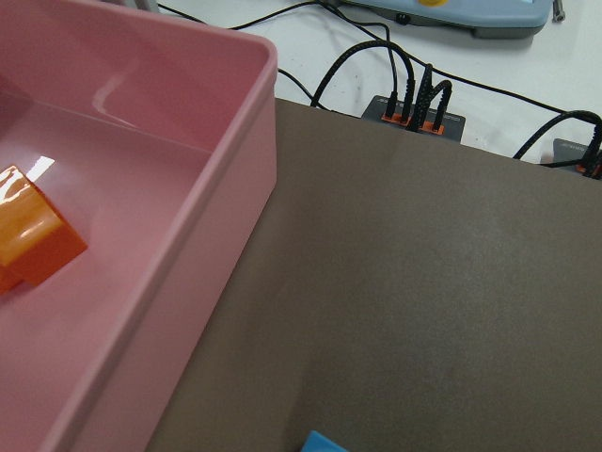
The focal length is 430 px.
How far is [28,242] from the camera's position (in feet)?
0.793

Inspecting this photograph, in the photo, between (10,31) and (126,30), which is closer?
(126,30)

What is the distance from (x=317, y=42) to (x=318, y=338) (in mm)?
387

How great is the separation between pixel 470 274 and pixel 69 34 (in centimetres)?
27.7

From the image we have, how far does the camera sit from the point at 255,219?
27.0cm

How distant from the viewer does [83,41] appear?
0.846 ft

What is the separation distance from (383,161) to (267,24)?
0.325 m

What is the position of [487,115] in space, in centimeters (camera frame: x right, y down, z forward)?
(19.0, -11.2, 44.6)

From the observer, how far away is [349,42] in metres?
0.509

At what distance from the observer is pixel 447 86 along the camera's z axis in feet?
1.200

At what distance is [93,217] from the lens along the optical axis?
0.934 feet

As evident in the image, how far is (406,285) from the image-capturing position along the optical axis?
25.5cm

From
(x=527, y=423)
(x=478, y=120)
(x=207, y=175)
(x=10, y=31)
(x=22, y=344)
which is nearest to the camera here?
(x=207, y=175)

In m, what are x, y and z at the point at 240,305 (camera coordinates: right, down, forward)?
(-0.036, 0.047, 0.254)

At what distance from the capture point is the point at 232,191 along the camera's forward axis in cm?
21.0

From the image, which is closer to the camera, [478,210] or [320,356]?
[320,356]

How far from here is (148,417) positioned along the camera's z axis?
0.205 metres

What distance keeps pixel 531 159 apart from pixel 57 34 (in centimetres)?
40.5

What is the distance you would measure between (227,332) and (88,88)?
0.191 metres

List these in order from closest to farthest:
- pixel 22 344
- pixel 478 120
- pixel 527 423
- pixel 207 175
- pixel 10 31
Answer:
pixel 207 175 < pixel 527 423 < pixel 22 344 < pixel 10 31 < pixel 478 120

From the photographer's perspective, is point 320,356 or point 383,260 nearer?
point 320,356

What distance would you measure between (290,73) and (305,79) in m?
0.020

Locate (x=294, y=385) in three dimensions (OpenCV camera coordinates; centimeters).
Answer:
(-0.4, 8.6, 23.2)
